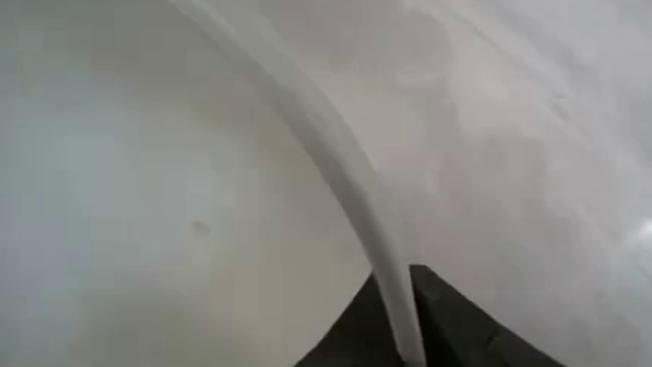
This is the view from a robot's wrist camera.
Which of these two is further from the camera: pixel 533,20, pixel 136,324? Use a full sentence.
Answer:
Comparing how far pixel 533,20 and pixel 136,324 are from the camera, the farther is pixel 533,20.
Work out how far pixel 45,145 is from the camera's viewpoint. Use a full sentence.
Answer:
The range from the camera to pixel 45,145 is 12.5cm.
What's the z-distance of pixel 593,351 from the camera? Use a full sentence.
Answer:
By my estimate, pixel 593,351 is 12.4cm from the camera.
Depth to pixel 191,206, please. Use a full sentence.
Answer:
Pixel 191,206 sits 12.7cm from the camera.
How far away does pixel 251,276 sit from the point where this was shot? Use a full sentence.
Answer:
The distance from the camera to pixel 251,276 is 12.9cm.
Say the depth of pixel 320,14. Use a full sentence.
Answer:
The camera is separated from pixel 320,14 by 21.5cm.
